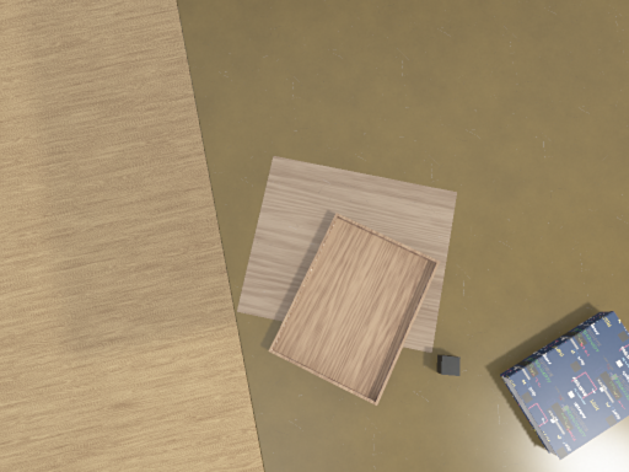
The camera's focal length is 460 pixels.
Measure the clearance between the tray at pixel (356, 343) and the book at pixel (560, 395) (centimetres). around 15 cm
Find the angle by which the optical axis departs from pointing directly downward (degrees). around 10 deg
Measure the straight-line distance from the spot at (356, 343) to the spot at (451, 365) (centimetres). around 14 cm
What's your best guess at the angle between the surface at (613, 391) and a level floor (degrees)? around 0 deg
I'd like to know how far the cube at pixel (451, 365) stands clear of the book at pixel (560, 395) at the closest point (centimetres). around 7 cm
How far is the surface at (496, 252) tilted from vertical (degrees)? around 90 deg
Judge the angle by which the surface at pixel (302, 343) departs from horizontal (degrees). around 0 deg
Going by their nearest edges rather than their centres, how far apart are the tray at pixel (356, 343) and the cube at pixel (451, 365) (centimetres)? around 5 cm
